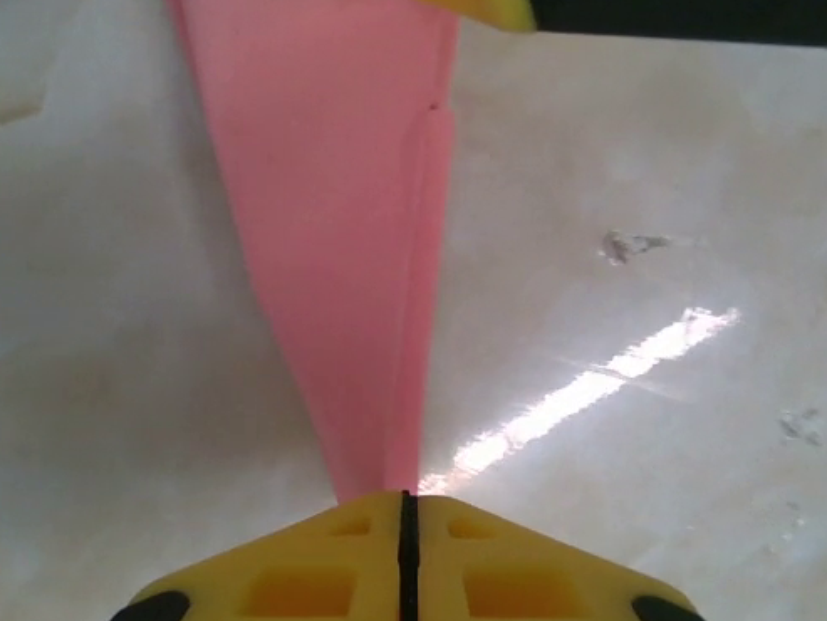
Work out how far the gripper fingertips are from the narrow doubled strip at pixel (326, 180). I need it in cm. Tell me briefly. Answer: 5.8 centimeters from the fingertips.
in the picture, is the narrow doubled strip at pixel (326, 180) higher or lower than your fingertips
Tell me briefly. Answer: In the picture, the narrow doubled strip at pixel (326, 180) appears higher than the fingertips.
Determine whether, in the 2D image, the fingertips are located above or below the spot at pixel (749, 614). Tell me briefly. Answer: The fingertips appear above the spot at pixel (749, 614) in the 2D image.
